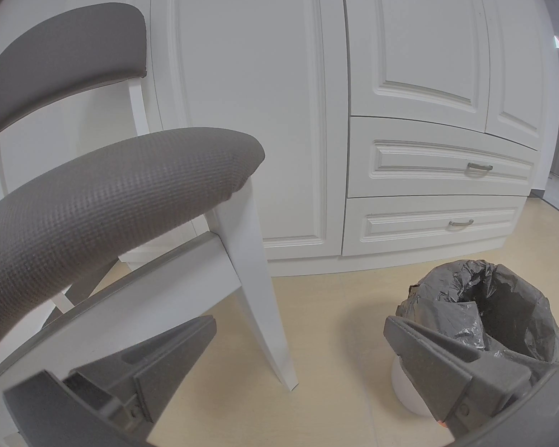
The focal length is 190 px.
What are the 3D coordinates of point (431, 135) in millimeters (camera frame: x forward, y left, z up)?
(317, -340, 205)

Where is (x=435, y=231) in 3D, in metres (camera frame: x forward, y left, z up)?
(0.452, -0.472, -0.023)

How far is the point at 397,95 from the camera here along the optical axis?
0.29 m

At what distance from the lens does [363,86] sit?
0.961 feet

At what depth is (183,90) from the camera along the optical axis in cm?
31.6

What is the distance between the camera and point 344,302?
1.536 ft

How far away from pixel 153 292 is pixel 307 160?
36.6 centimetres

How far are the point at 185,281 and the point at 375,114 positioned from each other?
41.8 centimetres

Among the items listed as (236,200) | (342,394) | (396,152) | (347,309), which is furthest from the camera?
(347,309)

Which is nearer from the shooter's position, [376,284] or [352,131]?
[352,131]

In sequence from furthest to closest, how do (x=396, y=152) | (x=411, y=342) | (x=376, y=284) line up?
(x=376, y=284) > (x=396, y=152) > (x=411, y=342)

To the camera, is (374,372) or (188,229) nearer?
(374,372)

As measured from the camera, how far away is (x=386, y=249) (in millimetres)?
492

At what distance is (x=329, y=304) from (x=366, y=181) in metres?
0.34

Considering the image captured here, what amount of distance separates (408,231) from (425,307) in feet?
1.12

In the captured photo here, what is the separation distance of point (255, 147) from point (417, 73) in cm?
43.5

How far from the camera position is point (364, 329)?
0.39m

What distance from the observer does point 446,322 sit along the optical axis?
5.89 inches

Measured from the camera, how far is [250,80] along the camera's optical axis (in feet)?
1.00

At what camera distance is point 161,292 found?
0.276ft

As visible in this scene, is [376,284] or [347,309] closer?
[347,309]

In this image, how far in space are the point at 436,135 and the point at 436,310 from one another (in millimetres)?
385

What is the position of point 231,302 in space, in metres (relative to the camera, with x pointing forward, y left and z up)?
(0.521, 0.147, -0.233)
